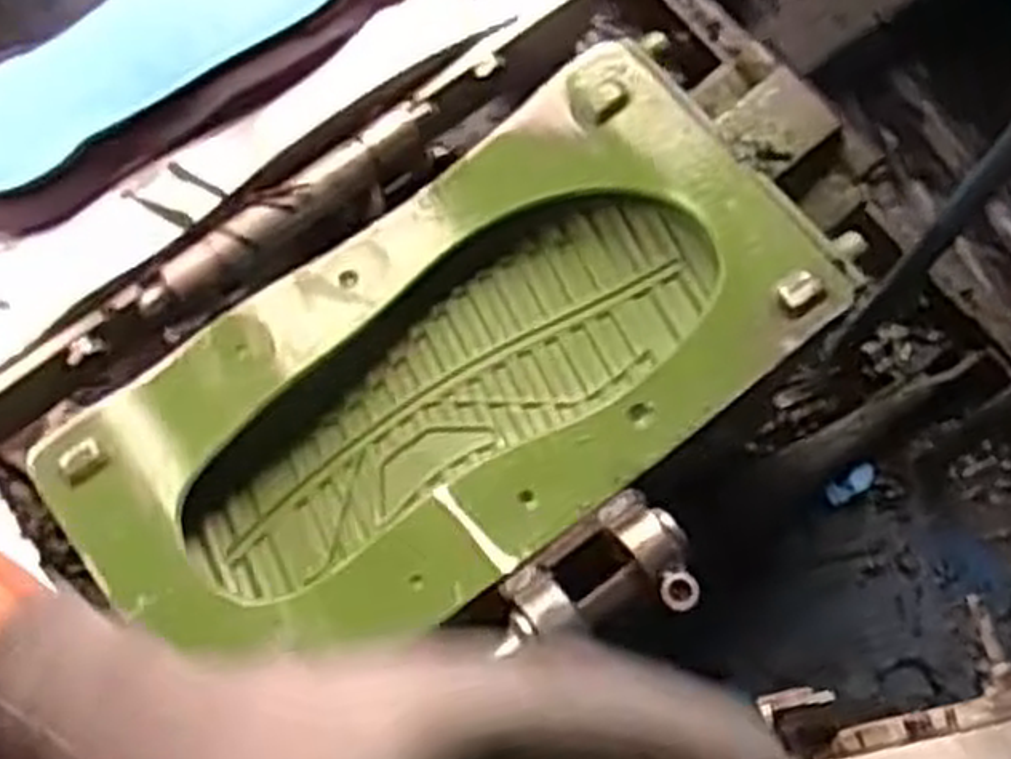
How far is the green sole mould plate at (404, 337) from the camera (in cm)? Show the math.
Endpoints: (131, 620), (760, 174)
True size: about 34.2 cm
Size in the image = sqrt((760 - 131)^2 + (620 - 174)^2) = 771 px
Focal length: about 1230 px
Depth = focal length * true size / size in the image = 1230 * 34.2 / 771 = 54.6 cm
